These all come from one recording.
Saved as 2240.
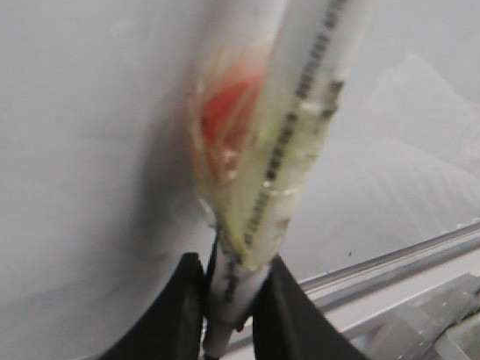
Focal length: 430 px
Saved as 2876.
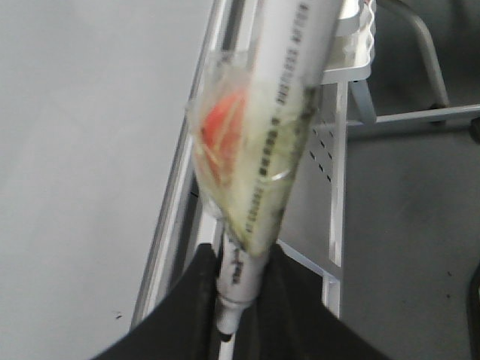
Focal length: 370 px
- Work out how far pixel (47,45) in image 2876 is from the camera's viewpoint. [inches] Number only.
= 6.1
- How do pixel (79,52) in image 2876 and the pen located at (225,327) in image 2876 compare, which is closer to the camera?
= pen located at (225,327) in image 2876
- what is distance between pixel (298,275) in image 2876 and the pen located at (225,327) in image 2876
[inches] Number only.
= 1.3
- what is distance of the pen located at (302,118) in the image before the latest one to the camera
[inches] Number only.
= 3.2
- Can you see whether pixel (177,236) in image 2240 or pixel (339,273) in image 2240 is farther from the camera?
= pixel (339,273) in image 2240
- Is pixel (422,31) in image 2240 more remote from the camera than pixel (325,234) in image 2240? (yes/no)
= No
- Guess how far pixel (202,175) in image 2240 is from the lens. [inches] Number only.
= 3.9
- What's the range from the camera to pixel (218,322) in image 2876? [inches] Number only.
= 4.2
